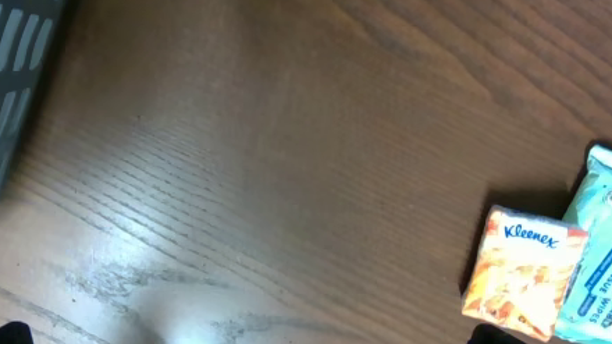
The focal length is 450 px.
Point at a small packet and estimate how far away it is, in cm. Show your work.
Position in the image: (532, 245)
Endpoints: (477, 256), (566, 285)
Size in pixels = sqrt((566 - 477)^2 + (285 - 256)^2) = 94 px
Physical size ≈ 5.8 cm
Depth = focal length * physical size / size in pixels = 450 * 5.8 / 94 = 27.8 cm
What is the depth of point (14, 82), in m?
0.21
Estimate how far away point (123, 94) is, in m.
0.28
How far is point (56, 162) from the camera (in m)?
0.29
